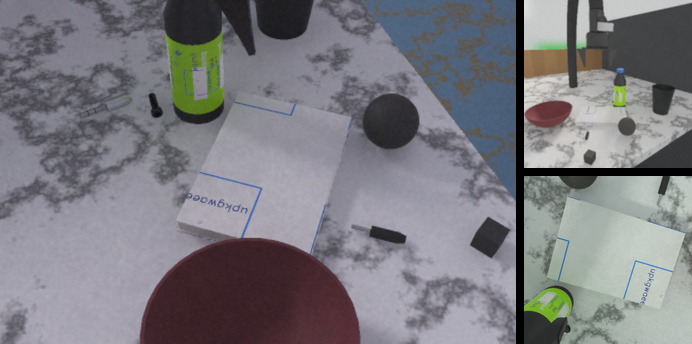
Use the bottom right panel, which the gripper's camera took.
- the bottle at (536, 316) / the surface at (542, 194) distance: 0.185 m.
- the book at (614, 253) depth: 0.301 m.
- larger camera distance the plug at (663, 188) or the bottle at (536, 316): The plug.
- dist the book at (614, 253) to the surface at (631, 335): 0.146 m.
- depth to the surface at (679, 336): 0.332 m.
- distance from the surface at (679, 336) to the plug at (663, 188): 0.245 m.
- distance from camera to the surface at (599, 224): 0.296 m.
